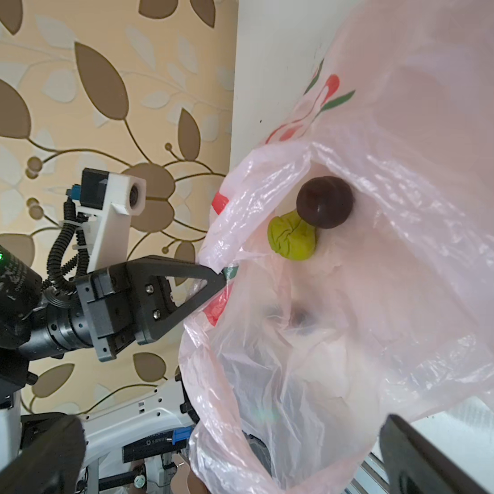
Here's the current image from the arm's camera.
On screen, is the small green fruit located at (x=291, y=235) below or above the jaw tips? Above.
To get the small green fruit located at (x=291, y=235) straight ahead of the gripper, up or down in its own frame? Down.
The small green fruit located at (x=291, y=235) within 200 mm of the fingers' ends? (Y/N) N.
